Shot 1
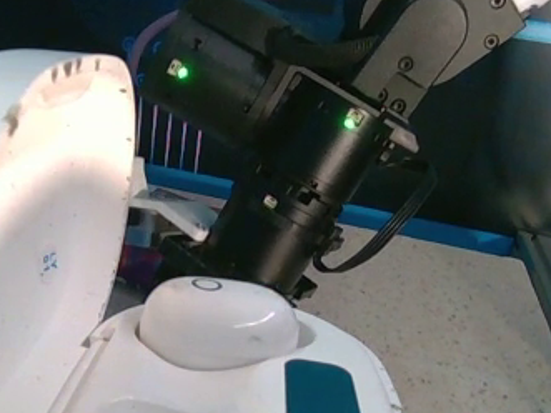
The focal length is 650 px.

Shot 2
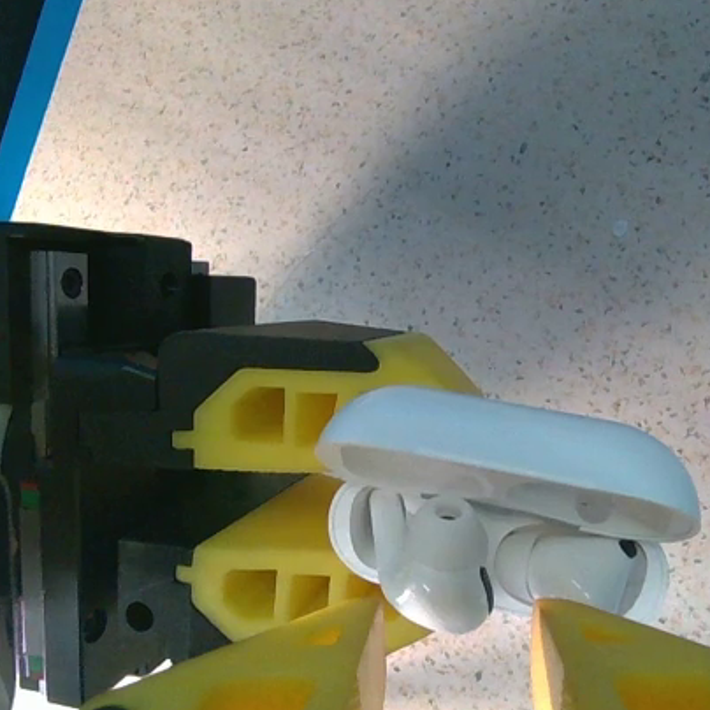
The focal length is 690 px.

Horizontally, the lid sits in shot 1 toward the left.
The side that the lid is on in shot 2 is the right.
